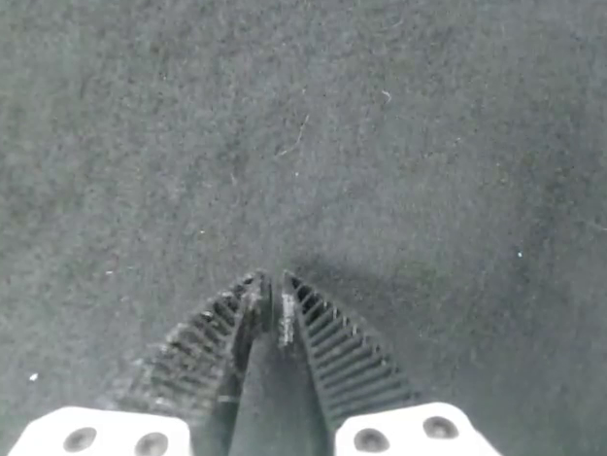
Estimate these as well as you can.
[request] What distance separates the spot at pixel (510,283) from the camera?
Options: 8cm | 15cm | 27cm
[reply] 15cm
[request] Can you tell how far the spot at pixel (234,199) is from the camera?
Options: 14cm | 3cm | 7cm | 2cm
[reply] 14cm
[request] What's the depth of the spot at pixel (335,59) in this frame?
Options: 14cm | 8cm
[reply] 14cm
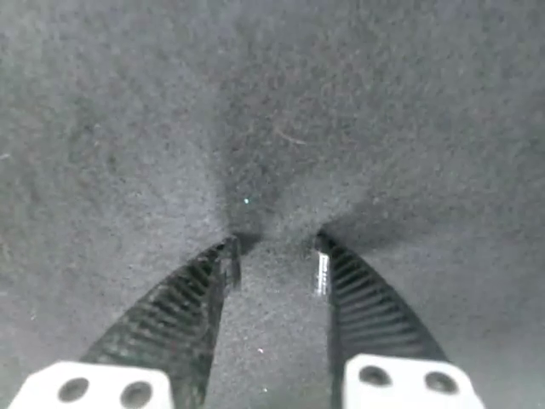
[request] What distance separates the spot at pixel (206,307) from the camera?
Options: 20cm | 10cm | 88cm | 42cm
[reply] 10cm
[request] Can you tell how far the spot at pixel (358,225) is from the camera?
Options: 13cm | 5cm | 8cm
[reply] 13cm
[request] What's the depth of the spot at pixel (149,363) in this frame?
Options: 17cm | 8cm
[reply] 8cm
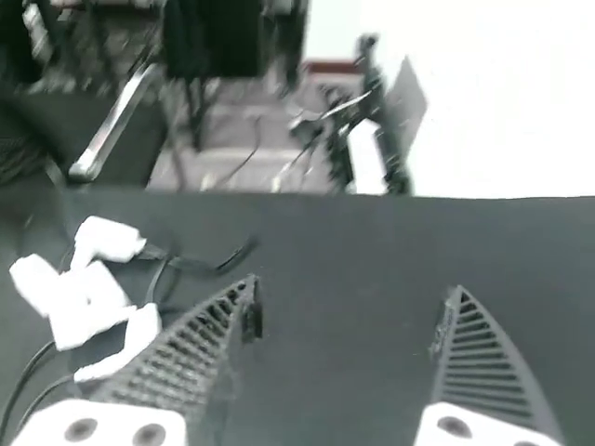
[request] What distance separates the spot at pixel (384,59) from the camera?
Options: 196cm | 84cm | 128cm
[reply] 128cm
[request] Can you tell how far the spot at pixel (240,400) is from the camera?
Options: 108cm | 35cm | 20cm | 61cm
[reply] 35cm
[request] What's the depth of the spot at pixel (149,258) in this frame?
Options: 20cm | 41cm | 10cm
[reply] 41cm
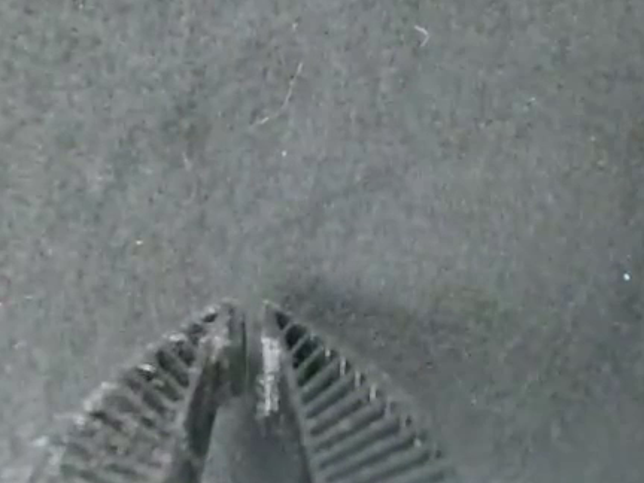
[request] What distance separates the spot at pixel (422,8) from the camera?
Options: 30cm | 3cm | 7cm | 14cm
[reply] 14cm
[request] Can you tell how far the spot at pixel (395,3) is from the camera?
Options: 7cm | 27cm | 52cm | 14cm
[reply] 14cm
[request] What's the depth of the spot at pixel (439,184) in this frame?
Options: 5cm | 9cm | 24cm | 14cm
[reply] 14cm
